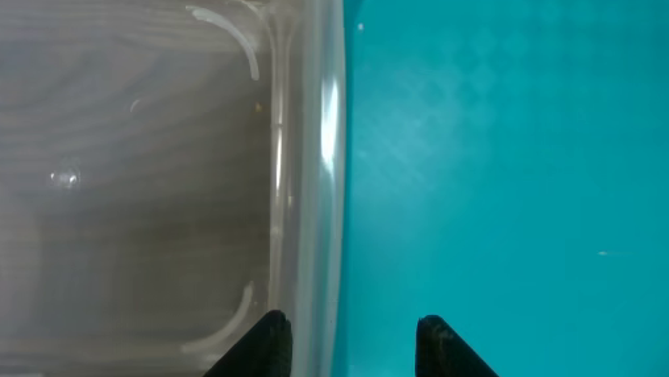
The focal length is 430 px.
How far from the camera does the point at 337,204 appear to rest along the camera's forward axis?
0.195 meters

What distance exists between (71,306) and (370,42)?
17.6 centimetres

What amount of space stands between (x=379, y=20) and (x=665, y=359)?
233 millimetres

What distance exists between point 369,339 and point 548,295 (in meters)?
0.094

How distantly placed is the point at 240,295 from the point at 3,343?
0.098m

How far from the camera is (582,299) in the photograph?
0.704ft

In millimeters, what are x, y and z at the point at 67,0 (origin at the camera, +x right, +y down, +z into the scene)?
(-112, -79, 183)

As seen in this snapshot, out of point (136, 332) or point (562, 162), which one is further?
point (562, 162)

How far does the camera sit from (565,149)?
21.2cm

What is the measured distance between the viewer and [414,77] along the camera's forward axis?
0.201 meters

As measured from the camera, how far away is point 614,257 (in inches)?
8.52

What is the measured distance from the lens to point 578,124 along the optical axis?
213mm

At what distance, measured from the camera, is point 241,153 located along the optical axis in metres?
0.194

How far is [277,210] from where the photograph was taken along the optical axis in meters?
0.196

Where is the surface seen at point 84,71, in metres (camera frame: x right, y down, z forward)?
(-0.106, -0.050, 0.186)

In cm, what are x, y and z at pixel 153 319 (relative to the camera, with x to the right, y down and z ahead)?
(-7.9, 5.8, 19.2)

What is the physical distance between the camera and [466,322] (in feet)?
0.682

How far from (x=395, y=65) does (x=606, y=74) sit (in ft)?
0.373

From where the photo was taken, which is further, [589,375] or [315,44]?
[589,375]

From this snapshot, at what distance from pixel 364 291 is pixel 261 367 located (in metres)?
0.134
